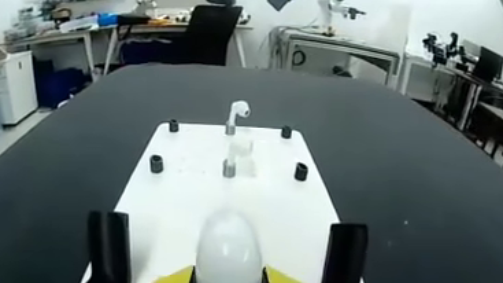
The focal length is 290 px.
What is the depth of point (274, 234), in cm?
18.2
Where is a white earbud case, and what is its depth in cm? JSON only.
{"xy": [228, 250], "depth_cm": 10.6}
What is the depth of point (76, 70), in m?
2.490
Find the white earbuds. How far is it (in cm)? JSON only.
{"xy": [240, 107], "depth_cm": 29.1}
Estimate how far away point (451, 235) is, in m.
0.189
